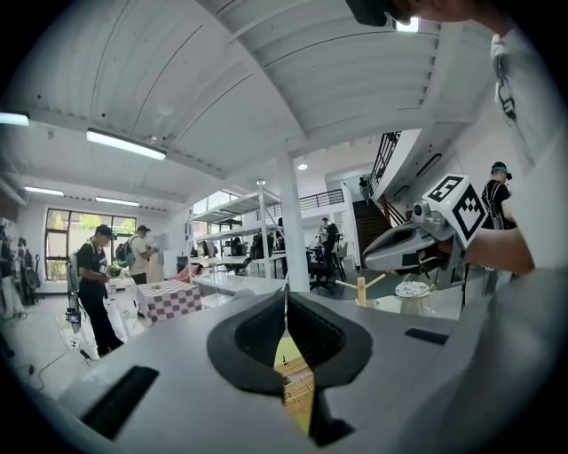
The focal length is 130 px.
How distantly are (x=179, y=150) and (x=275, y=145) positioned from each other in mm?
1701

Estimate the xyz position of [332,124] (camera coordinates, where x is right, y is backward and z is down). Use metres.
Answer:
(0.750, -1.741, -1.597)

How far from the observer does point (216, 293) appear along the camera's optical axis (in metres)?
2.737

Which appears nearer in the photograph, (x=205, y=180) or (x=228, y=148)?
(x=228, y=148)

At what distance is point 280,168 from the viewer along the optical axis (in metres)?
2.055

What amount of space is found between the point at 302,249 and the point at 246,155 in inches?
80.33

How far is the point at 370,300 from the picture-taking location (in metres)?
1.441

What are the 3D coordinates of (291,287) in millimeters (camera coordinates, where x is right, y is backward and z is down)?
(100, -1814, 889)

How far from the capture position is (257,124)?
167.6 cm

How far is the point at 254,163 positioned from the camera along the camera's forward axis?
237.2cm

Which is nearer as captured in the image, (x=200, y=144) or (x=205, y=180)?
(x=200, y=144)

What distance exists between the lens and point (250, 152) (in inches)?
90.38

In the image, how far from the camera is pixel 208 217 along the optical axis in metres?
2.504

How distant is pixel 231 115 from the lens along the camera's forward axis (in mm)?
1430

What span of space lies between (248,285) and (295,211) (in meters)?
1.303

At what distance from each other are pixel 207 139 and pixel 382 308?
3.256m

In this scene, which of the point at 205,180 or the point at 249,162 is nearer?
the point at 249,162

